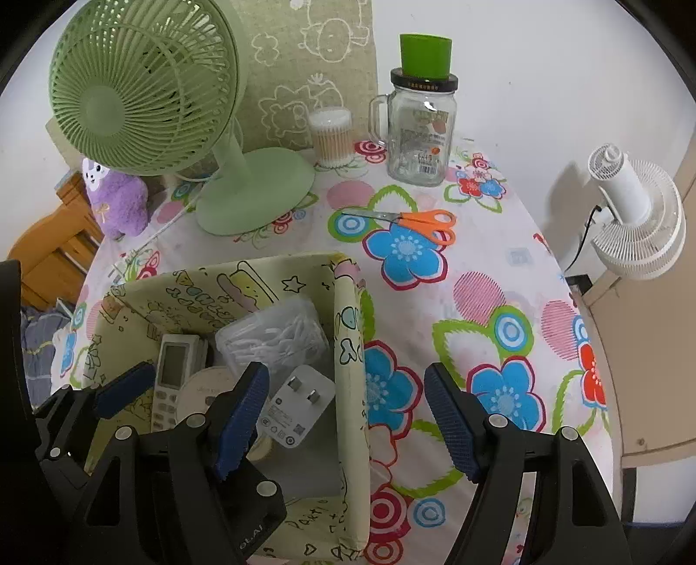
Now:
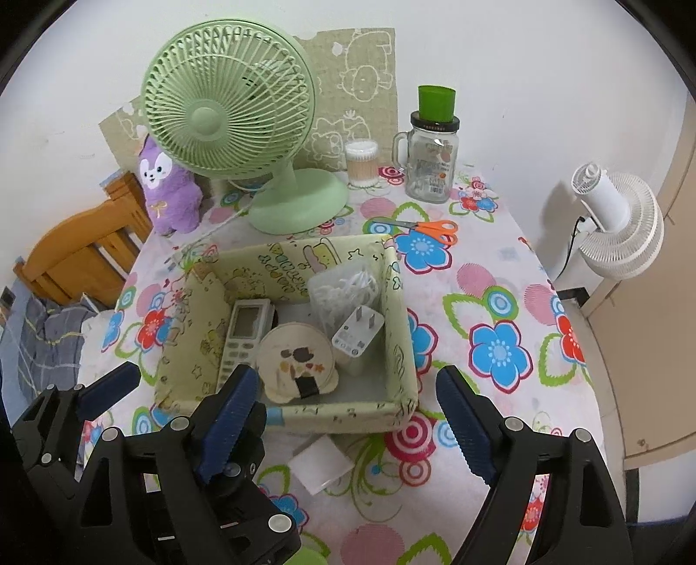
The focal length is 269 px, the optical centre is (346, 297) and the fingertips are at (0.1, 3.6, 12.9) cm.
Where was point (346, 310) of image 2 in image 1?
[281, 370]
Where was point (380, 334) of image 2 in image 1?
[330, 412]
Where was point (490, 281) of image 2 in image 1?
[497, 299]
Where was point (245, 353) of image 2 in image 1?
[173, 408]
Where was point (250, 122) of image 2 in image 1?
[153, 107]
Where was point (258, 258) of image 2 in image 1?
[166, 291]
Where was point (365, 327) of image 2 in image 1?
[306, 403]
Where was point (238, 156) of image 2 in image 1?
[144, 152]
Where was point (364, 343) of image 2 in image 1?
[304, 428]
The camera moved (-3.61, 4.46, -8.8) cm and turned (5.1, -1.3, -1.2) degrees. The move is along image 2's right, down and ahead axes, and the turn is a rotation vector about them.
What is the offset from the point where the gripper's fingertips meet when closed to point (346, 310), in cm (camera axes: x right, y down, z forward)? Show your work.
Same point in image 1: (281, 370)
Lens distortion: small
Without the rotation = (281, 370) rotated by (-5.1, 1.3, 1.2) degrees = (284, 395)
Shift in y = 395 - 310 = 85 px
Pixels from centre = 395 - 297 = 98 px
Depth = (focal length · move down - pixels from centre · move ahead) / shift = (269 · 4.46 - 98 · (-8.8)) / 85 = (1199.74 - (-862.4)) / 85 = 2062.14 / 85 = 24.3 cm
Right of the camera = (x - centre x) · depth / focal length = (346 - 346) · 24.3 / 269 = 0.0 cm
Down from the camera = (y - centre y) · depth / focal length = (310 - 297) · 24.3 / 269 = 1.2 cm
From the fingertips = (right, down, depth) - fingertips = (0.0, 1.2, 24.3) - (0.1, 3.6, 12.9) = (-0.1, -2.4, 11.4) cm
If I closed now, would that point be between the fingertips? no
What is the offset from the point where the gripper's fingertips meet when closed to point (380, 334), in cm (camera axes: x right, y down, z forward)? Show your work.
Same point in image 1: (330, 412)
Lens distortion: small
Without the rotation = (330, 412) rotated by (-5.1, 1.3, 1.2) degrees = (333, 441)
Shift in y = 441 - 334 = 107 px
Pixels from centre = 441 - 297 = 144 px
Depth = (focal length · move down - pixels from centre · move ahead) / shift = (269 · 4.46 - 144 · (-8.8)) / 107 = (1199.74 - (-1267.2)) / 107 = 2466.94 / 107 = 23.1 cm
Right of the camera = (x - centre x) · depth / focal length = (380 - 346) · 23.1 / 269 = 2.9 cm
Down from the camera = (y - centre y) · depth / focal length = (334 - 297) · 23.1 / 269 = 3.2 cm
From the fingertips = (right, down, depth) - fingertips = (2.9, 3.2, 23.1) - (0.1, 3.6, 12.9) = (2.8, -0.4, 10.2) cm
If I closed now, would that point be between the fingertips? no
